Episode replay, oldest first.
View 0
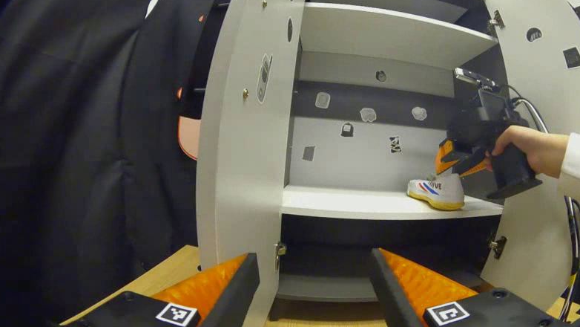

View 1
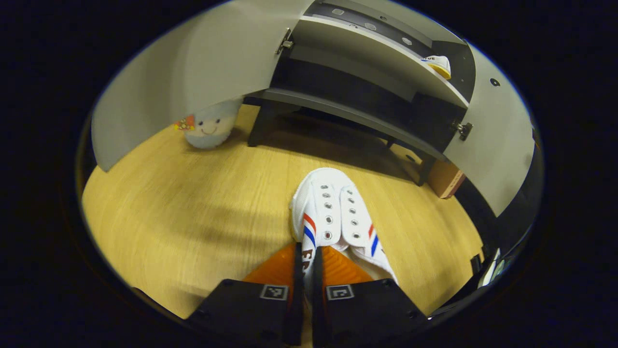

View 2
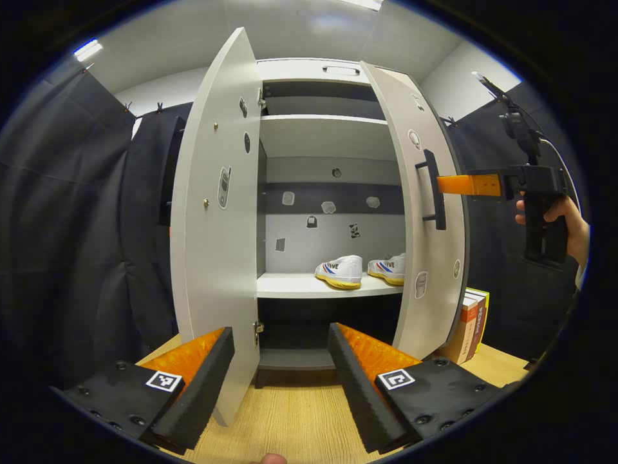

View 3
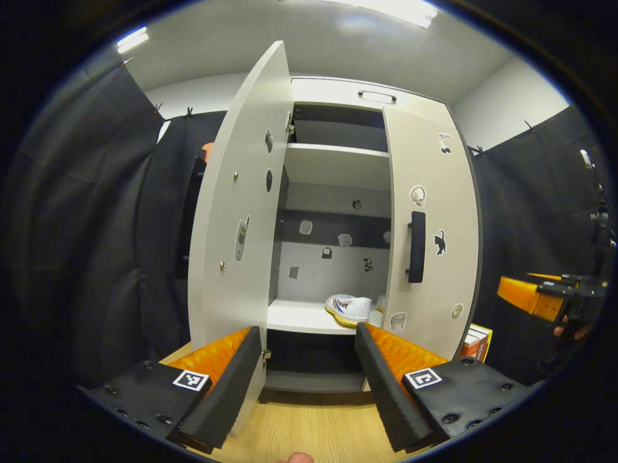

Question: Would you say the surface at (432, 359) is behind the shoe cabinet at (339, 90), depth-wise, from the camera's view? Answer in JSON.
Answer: {"answer": false}

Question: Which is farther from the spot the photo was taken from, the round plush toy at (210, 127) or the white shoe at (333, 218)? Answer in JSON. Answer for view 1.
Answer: {"answer": "round plush toy"}

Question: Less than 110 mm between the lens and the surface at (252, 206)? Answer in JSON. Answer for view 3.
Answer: {"answer": false}

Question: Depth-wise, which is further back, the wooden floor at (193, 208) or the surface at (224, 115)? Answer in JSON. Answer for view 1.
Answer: {"answer": "surface at (224, 115)"}

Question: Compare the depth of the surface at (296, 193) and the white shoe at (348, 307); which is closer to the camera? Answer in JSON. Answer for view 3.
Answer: {"answer": "white shoe at (348, 307)"}

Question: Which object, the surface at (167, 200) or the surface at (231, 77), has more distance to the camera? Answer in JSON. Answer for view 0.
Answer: {"answer": "surface at (167, 200)"}

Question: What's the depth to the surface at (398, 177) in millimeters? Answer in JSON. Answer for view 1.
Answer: {"answer_mm": 424}

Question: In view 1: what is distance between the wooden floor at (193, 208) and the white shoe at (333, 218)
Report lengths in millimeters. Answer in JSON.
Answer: {"answer_mm": 177}

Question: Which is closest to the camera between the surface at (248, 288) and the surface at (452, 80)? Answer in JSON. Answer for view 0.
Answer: {"answer": "surface at (248, 288)"}

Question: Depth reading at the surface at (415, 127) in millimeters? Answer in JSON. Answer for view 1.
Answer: {"answer_mm": 430}

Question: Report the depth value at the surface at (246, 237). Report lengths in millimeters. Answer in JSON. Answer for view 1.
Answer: {"answer_mm": 158}

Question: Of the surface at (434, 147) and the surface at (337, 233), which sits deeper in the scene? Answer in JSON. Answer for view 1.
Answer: {"answer": "surface at (434, 147)"}

